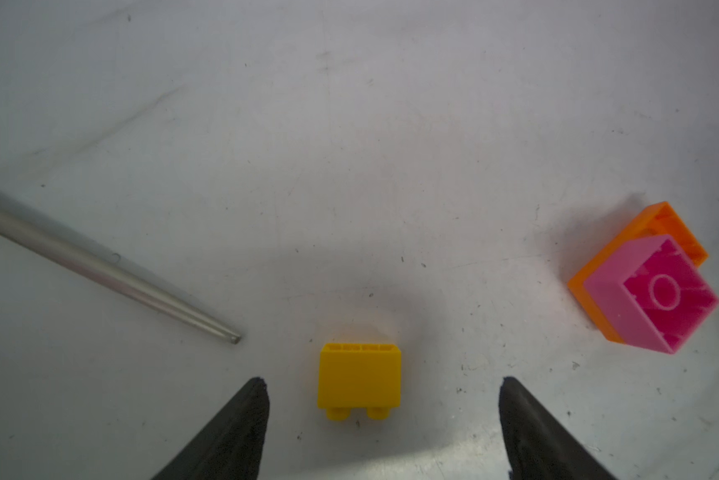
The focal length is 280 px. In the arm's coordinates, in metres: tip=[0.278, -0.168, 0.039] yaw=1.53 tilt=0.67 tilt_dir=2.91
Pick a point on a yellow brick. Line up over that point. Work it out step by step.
Yellow brick: pixel (359, 378)
Going straight down, the gripper lands at: (378, 381)
Gap right in the image ~ -0.007 m
Gap up in the image ~ 0.001 m
Image right, in the arm's axes = (cos(yaw), sin(yaw)) = (cos(1.53), sin(1.53)) = (0.041, 0.999)
Image up, in the arm's axes = (-sin(yaw), cos(yaw)) = (-0.999, 0.041)
Move = gap right * image right + gap up * image up = -0.007 * (0.041, 0.999) + 0.001 * (-0.999, 0.041) = (-0.001, -0.007) m
Goal = tip + move = (0.278, -0.168) + (-0.001, -0.007) = (0.277, -0.175) m
Length of the move = sqrt((-0.001)**2 + (-0.007)**2) = 0.007 m
Already lined up (within 0.02 m)? 0.007 < 0.02, so yes
